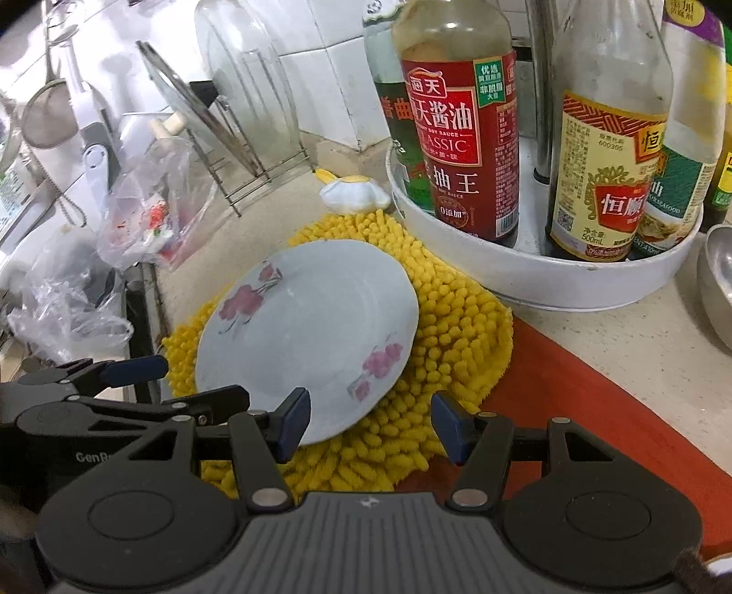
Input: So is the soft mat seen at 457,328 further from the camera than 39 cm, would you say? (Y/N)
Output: N
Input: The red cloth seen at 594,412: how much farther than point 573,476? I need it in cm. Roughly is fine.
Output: roughly 11 cm
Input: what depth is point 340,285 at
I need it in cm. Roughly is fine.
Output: roughly 26 cm
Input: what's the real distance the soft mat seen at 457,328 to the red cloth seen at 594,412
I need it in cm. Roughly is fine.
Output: roughly 11 cm
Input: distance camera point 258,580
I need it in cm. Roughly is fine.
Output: roughly 4 cm
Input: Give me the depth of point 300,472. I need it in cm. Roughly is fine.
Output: roughly 18 cm
